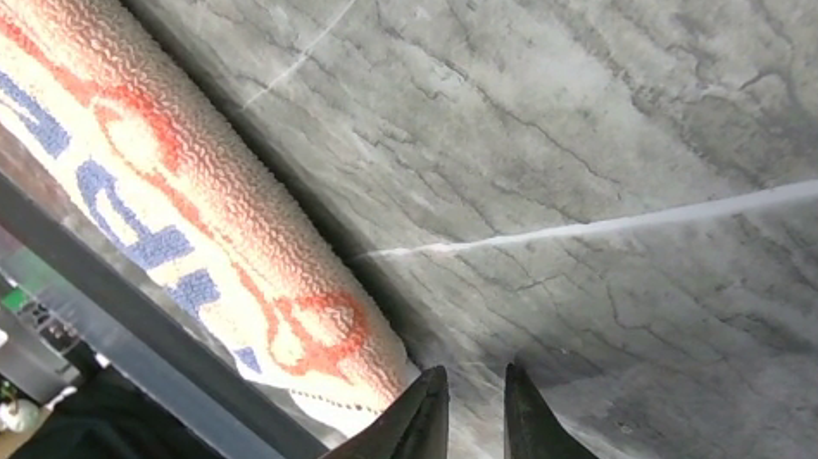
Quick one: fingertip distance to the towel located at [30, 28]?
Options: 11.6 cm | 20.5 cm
11.6 cm
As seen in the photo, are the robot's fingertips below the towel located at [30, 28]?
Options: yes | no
yes
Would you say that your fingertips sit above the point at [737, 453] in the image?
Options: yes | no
yes
